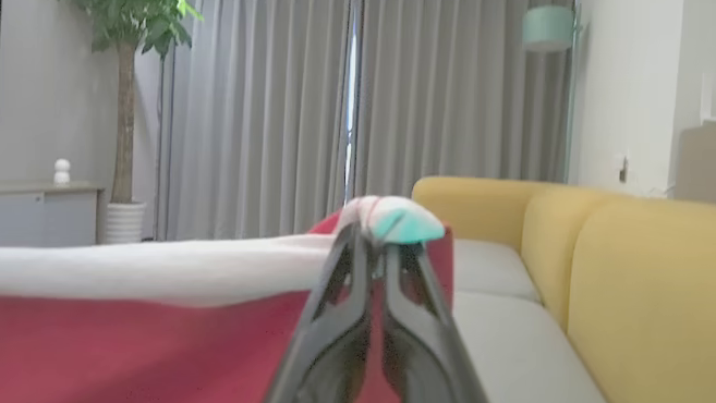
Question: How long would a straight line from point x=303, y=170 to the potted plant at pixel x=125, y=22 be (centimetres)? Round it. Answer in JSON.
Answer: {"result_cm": 148}

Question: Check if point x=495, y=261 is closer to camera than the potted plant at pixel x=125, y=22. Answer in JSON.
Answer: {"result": true}

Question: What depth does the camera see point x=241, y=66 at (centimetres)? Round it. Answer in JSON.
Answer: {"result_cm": 397}

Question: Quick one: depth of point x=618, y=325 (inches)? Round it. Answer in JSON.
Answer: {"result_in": 40}

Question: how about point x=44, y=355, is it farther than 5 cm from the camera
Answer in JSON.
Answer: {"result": true}

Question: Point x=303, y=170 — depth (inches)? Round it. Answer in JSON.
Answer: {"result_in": 154}

